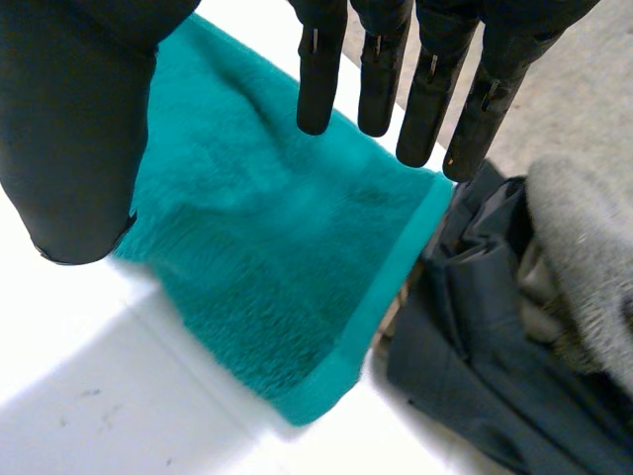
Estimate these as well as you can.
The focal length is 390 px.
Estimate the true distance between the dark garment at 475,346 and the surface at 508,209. 4.8 inches
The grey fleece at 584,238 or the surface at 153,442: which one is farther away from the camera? the grey fleece at 584,238
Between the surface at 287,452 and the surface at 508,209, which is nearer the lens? the surface at 287,452
